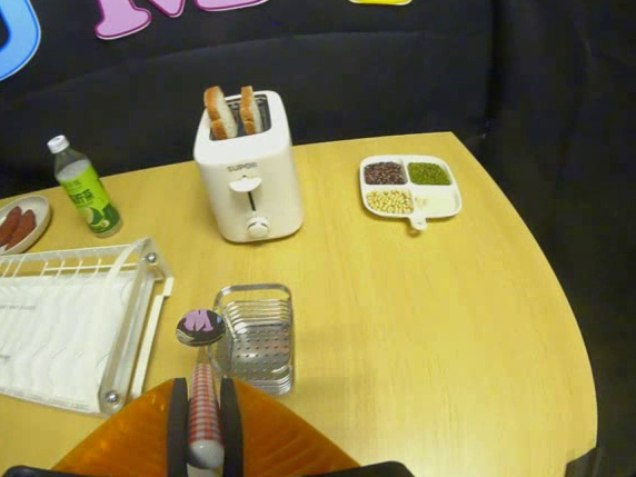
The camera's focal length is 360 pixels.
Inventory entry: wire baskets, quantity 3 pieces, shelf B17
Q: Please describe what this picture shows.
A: A light wooden table holds a white toaster with bread in it, a green bottle, a divided dish of beans and grains, a metal basket and a white rack, in front of a dark backdrop.
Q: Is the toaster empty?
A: No, it has bread in it.
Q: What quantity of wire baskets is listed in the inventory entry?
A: 3 pieces
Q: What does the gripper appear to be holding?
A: A stick-like object with a red-and-white patterned handle
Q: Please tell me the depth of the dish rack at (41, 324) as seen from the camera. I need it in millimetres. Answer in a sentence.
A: I'd say 381 mm.
